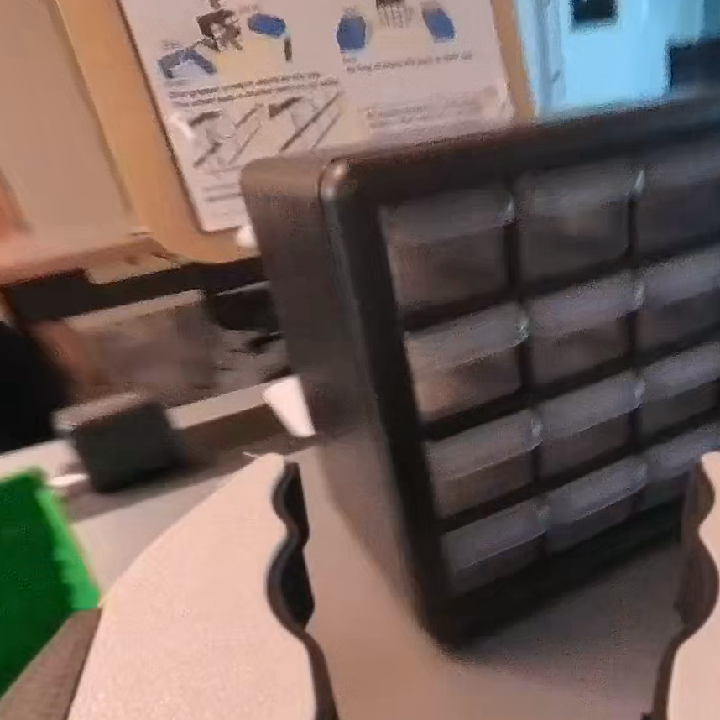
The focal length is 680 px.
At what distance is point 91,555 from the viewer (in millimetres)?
478

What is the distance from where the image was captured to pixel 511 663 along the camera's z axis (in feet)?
0.940

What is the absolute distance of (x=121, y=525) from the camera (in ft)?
1.668

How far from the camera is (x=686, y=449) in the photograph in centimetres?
32.9

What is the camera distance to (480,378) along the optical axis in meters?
0.286

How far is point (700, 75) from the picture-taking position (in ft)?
10.561

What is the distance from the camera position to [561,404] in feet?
0.979

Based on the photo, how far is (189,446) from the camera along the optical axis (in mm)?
628
